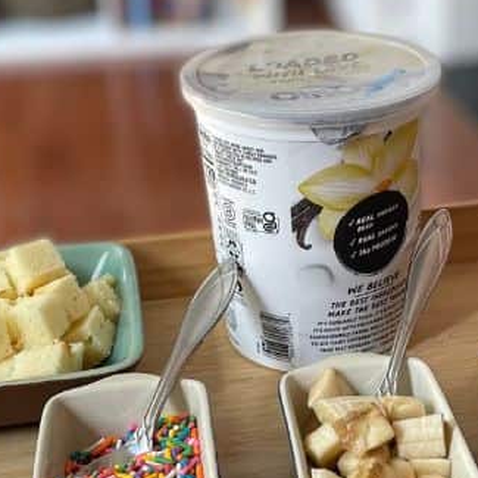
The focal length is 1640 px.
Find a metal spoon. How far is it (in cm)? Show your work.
Pixel: (178, 356)
Opposite edges: (118, 465), (233, 259)
Apparent size = √((233 − 118)² + (465 − 259)²) = 236 px
Real size ≈ 9.8 cm
Depth = focal length × real size ÷ apparent size = 1640 × 9.8 ÷ 236 = 68.1 cm
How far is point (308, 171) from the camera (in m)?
0.668
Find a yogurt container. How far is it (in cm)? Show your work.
Pixel: (314, 186)
Opposite edges: (311, 30), (316, 359)
Apparent size = √((316 − 311)² + (359 − 30)²) = 329 px
Real size ≈ 13.8 cm
Depth = focal length × real size ÷ apparent size = 1640 × 13.8 ÷ 329 = 68.8 cm
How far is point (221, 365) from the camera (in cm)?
73.6
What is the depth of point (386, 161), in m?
0.679
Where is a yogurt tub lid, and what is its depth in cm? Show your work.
Pixel: (311, 78)
Opposite edges: (181, 81), (437, 72)
Apparent size = √((437 − 181)² + (81 − 72)²) = 256 px
Real size ≈ 10.9 cm
Depth = focal length × real size ÷ apparent size = 1640 × 10.9 ÷ 256 = 69.8 cm
